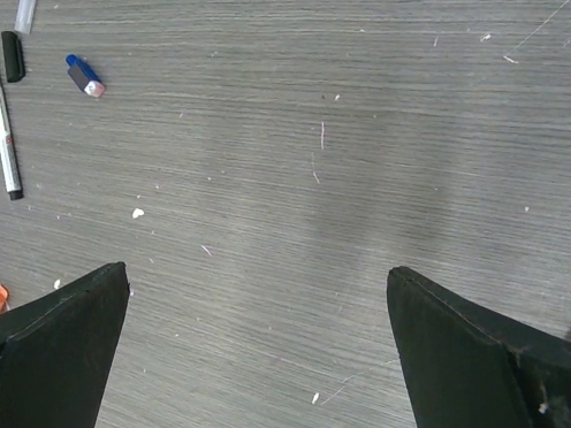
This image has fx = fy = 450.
Can you tell if the surface at (170,113) is more than 44 cm away from the camera?
No

How far off is the surface at (287,315) from whoever took this picture?
About 30.1 cm from the camera.

which is nearer, the surface at (243,285) or the surface at (31,50)
Closer: the surface at (243,285)

Estimate how far from the lens the surface at (83,170) is.
Looks like 35.6 cm.

